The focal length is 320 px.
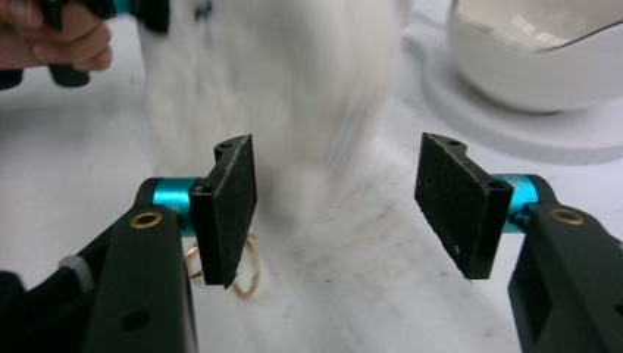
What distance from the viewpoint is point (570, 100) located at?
0.655 feet

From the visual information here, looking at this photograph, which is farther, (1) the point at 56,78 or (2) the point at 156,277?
(1) the point at 56,78

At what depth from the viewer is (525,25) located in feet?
0.808

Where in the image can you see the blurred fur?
(272,94)

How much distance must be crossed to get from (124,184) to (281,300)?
0.470ft

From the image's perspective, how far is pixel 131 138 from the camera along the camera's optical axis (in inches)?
10.05

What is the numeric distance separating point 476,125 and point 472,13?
8.3 cm

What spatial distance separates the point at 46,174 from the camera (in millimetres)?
234

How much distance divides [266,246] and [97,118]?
0.208 meters

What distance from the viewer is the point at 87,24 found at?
230 mm

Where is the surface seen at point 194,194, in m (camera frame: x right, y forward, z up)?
(-0.027, 0.076, -0.004)

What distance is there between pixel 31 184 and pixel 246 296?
0.189m

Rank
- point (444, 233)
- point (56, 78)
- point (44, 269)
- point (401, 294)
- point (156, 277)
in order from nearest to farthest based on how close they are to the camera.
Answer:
point (156, 277), point (444, 233), point (401, 294), point (44, 269), point (56, 78)

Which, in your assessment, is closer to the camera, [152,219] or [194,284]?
[152,219]

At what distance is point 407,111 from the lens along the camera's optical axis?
25.7 cm

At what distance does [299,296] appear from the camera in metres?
0.161

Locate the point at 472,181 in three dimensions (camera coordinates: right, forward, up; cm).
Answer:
(4.2, 8.3, -0.1)

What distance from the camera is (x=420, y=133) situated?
0.238 meters
